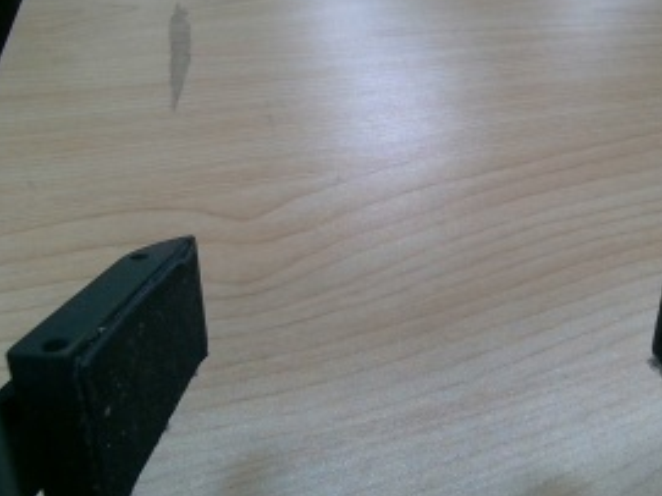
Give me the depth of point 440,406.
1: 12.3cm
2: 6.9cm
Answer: 1: 12.3cm
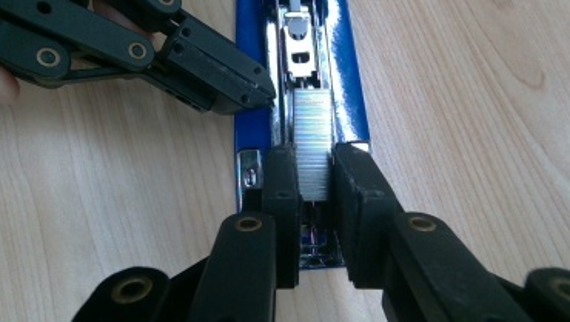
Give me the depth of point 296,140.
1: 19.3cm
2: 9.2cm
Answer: 2: 9.2cm
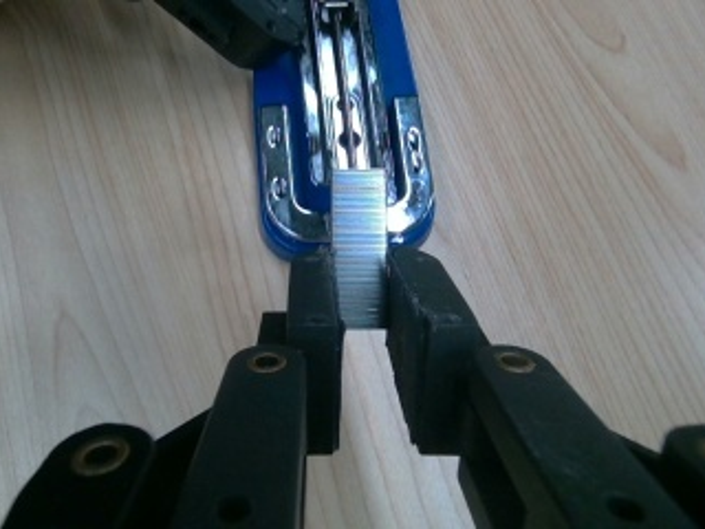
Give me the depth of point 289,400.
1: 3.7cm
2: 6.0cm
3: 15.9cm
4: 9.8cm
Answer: 2: 6.0cm
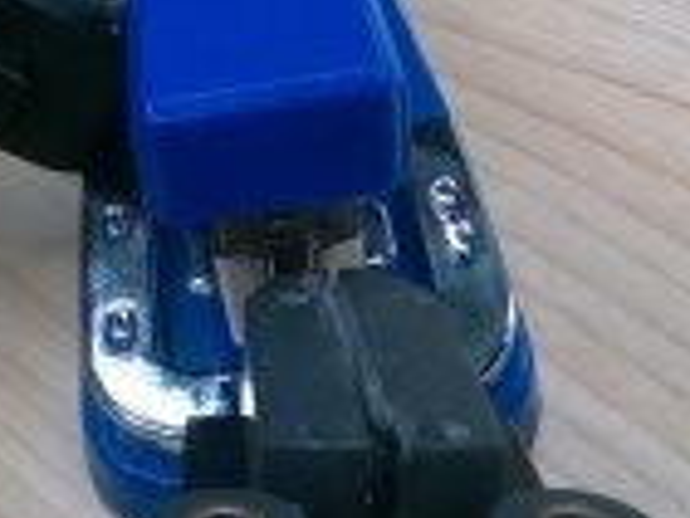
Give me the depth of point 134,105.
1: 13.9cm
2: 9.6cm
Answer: 2: 9.6cm
